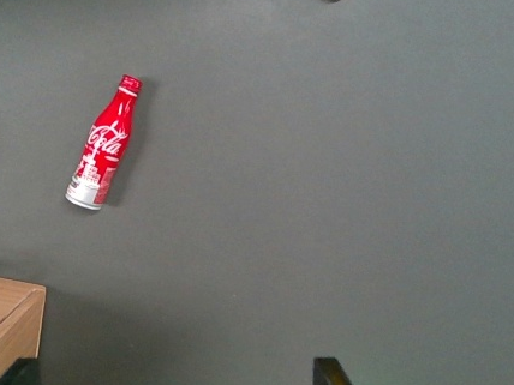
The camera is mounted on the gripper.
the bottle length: 18.7cm
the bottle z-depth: 60.4cm
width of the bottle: 5.1cm
